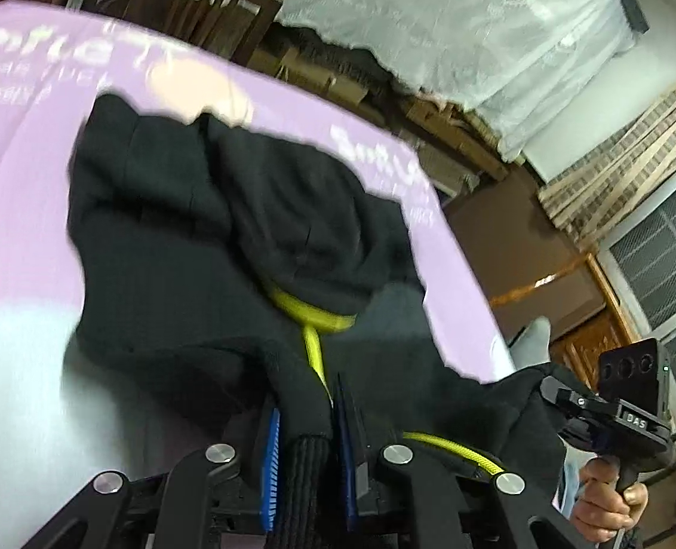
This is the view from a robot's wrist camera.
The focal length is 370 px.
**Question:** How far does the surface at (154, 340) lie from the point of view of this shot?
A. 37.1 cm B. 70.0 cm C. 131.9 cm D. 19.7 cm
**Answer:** D

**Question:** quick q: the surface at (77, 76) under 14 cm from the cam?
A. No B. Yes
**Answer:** A

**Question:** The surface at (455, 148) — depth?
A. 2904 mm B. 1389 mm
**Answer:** B

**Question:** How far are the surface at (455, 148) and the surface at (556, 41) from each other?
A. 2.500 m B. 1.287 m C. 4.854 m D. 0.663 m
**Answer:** D

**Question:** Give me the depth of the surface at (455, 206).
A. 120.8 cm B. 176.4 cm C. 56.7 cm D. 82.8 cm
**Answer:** B

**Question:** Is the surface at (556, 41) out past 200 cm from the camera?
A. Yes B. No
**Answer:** B

